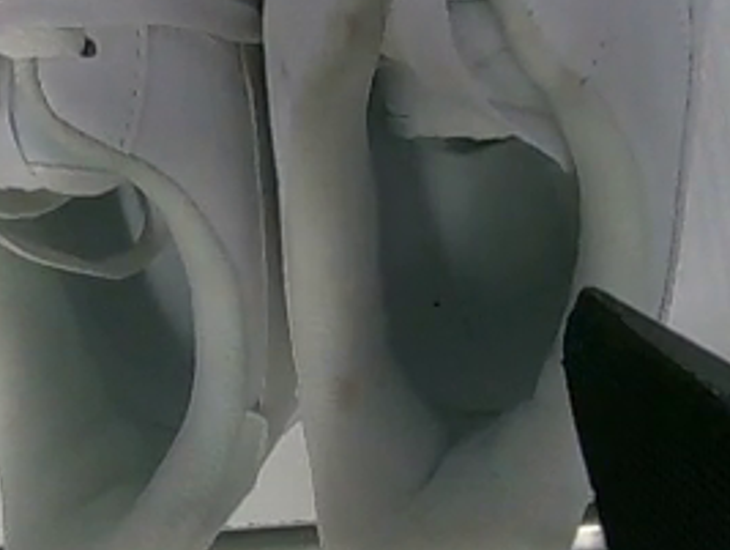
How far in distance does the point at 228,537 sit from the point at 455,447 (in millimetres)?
156

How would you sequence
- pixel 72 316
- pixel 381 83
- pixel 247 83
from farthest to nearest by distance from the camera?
pixel 72 316, pixel 247 83, pixel 381 83

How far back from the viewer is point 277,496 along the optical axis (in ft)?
1.080

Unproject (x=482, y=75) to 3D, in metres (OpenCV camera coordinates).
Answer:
(0.017, -0.030, 0.161)

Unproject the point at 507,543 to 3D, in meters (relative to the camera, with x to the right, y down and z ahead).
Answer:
(0.023, 0.044, 0.186)

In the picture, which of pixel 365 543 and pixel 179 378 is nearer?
pixel 365 543

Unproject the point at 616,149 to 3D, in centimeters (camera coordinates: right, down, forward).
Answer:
(4.0, -2.0, 17.5)

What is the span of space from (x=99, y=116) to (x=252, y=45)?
0.145 ft

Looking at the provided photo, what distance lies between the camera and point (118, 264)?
0.791ft

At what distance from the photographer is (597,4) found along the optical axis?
16.1cm

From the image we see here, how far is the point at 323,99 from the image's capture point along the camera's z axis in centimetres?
16.5

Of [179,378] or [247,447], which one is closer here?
[247,447]

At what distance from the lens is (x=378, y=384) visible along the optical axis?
0.204 metres

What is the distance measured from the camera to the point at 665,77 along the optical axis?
17.8 cm

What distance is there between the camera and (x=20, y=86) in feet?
0.574

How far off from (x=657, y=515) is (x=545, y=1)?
0.243ft

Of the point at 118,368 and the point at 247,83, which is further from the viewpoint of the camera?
the point at 118,368

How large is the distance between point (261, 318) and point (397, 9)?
3.35 inches

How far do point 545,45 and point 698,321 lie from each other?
0.145m

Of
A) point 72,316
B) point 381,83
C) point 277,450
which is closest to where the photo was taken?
point 381,83

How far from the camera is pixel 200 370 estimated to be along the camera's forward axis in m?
0.214

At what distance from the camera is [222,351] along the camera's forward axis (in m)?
0.211

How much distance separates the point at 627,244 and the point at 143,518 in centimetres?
10.6
